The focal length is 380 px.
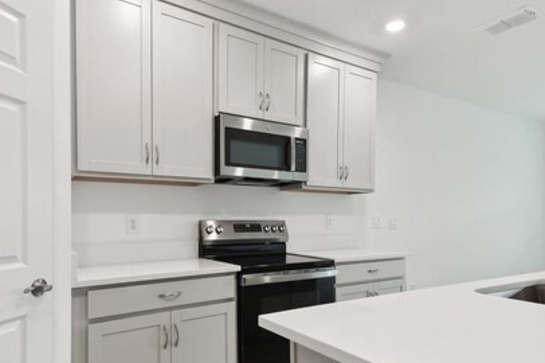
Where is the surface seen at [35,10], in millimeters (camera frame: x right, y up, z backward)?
(-930, 664, -1523)

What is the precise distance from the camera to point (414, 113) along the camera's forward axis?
156 inches

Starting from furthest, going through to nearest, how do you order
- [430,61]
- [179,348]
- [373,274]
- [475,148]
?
[475,148] → [430,61] → [373,274] → [179,348]

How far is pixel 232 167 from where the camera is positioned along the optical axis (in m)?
2.36

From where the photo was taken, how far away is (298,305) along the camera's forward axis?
229cm

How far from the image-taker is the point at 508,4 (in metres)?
2.50

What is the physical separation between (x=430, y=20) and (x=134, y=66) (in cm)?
198

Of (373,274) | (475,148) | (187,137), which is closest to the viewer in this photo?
(187,137)

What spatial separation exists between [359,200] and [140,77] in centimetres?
216

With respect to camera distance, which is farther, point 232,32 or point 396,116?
point 396,116

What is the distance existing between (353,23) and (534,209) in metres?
4.21

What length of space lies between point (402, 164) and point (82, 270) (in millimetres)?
3026

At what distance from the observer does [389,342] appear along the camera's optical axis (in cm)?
79

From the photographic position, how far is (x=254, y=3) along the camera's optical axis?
2.47 meters

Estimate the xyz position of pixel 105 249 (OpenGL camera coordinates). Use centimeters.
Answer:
(-99, -41, -219)

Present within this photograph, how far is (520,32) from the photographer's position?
2.87 meters

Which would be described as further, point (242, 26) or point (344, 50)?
point (344, 50)

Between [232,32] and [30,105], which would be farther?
[232,32]

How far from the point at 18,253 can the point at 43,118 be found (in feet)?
1.75

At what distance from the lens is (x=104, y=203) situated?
7.31ft

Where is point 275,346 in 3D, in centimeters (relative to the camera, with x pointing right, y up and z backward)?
(2, -99, -218)

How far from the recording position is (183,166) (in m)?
2.24

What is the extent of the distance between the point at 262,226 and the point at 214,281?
2.63 feet
